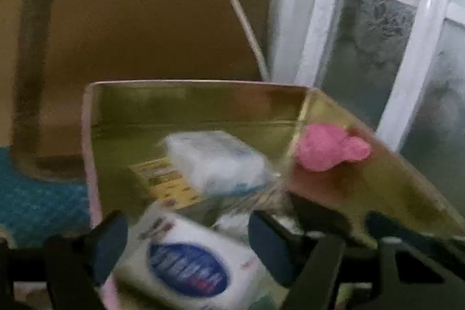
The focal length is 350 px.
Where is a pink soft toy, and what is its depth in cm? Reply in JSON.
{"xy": [329, 148], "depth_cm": 36.3}
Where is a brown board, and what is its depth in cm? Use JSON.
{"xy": [147, 13], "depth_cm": 40.4}
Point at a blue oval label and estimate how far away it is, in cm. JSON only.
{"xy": [194, 269], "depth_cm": 21.7}
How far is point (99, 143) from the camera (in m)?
0.372
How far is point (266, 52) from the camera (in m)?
0.552
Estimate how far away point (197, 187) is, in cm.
30.0
